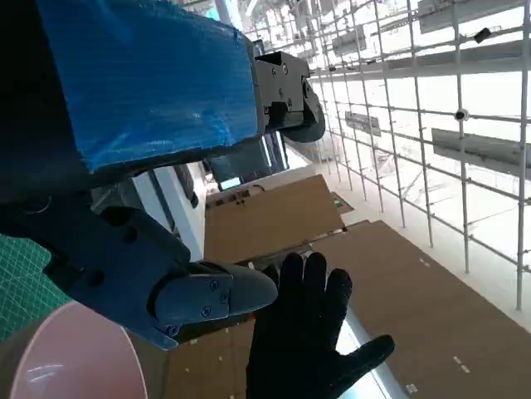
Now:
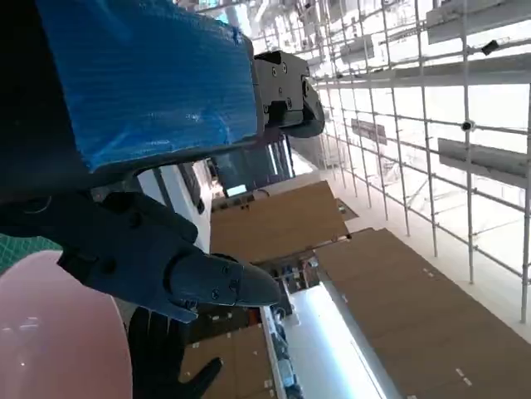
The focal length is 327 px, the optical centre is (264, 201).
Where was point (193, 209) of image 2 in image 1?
[187, 202]
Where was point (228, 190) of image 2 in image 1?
[222, 184]
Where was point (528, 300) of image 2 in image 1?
[524, 287]
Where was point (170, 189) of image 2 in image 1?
[162, 182]
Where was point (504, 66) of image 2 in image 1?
[496, 54]
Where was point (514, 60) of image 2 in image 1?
[506, 47]
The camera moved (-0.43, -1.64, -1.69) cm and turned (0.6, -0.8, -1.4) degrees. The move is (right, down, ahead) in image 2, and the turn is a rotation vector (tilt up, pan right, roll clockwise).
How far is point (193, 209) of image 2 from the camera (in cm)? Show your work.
Same point in image 1: (187, 202)
Lens distortion: small
Without the rotation = (187, 202) rotated by (-0.6, 0.8, 1.4) degrees = (192, 204)
Disparity in y = 204 - 209 = -5 px, too small to triangulate
Estimated depth ≈ 117.5 cm
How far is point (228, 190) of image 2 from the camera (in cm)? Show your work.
Same point in image 1: (222, 184)
Lens distortion: small
Without the rotation = (222, 184) rotated by (-0.6, 0.8, 1.4) degrees = (227, 186)
Disparity in y = 186 - 190 = -4 px, too small to triangulate
Estimated depth ≈ 133.9 cm
